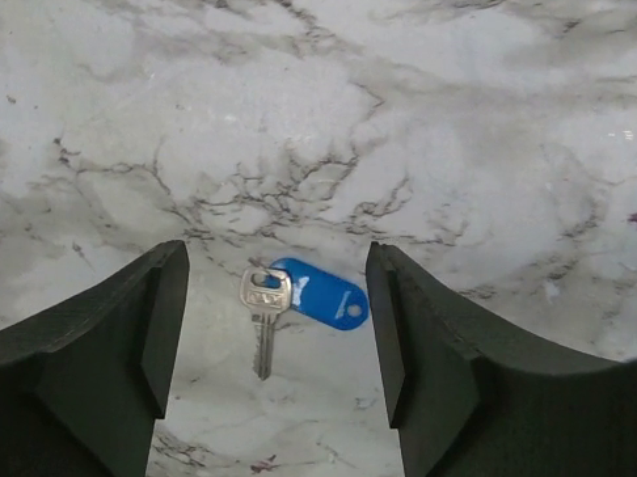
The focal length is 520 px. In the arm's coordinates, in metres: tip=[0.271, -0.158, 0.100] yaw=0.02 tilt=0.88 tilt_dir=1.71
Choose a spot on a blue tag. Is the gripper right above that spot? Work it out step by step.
Blue tag: pixel (327, 296)
Spot straight below the gripper: (313, 233)
Gap right in the image ≈ 0.006 m
Gap up in the image ≈ -0.028 m
Image right, in the arm's axes = (cos(yaw), sin(yaw)) = (cos(0.02), sin(0.02)) = (1.000, 0.020)
Image up, in the arm's axes = (-sin(yaw), cos(yaw)) = (-0.020, 1.000)
Move = gap right × image right + gap up × image up = 0.006 × (1.000, 0.020) + (-0.028) × (-0.020, 1.000) = (0.007, -0.028) m
New position = tip + move = (0.271, -0.158) + (0.007, -0.028) = (0.278, -0.186) m
Distance to move = √(0.007² + (-0.028)²) = 0.029 m
Lined up (within 0.02 m)? 0.029 ≥ 0.02, so no
